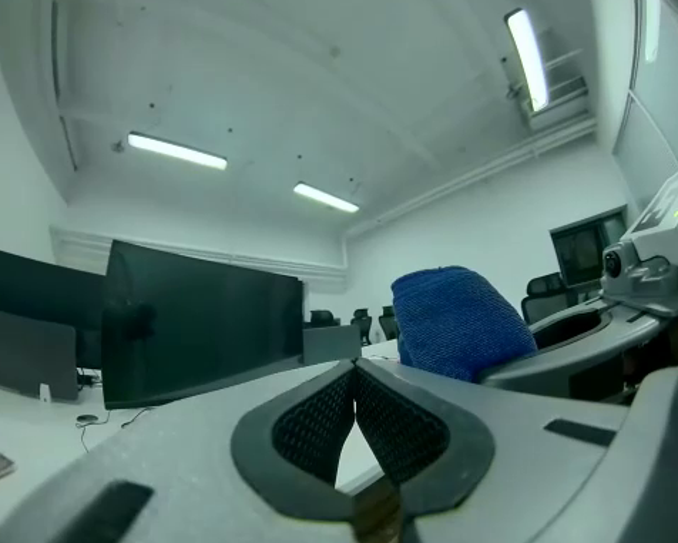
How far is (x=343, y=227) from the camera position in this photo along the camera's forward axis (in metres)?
4.806

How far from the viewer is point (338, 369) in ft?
0.334

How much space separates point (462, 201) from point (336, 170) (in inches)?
83.10

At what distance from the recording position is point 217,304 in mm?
544

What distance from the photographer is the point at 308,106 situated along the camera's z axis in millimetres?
2169

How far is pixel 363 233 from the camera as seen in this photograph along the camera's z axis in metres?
4.442

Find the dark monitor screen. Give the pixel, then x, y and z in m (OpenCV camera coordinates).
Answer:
(205, 318), at (-0.346, 0.127, 0.512)

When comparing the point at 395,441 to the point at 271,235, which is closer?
the point at 395,441

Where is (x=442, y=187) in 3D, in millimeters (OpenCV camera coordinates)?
(1584, -1275, 2937)

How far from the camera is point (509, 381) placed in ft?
0.285

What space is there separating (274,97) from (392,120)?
148.5 centimetres

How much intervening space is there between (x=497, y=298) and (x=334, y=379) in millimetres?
113

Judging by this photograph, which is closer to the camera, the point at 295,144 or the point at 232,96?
the point at 232,96

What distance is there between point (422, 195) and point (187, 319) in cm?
352.4

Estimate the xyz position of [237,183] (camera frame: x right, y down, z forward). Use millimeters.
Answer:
(-1771, -1499, 3336)

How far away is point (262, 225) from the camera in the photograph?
378.5 centimetres

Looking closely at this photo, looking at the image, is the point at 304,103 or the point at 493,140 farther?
the point at 493,140

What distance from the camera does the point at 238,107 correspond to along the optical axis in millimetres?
2061
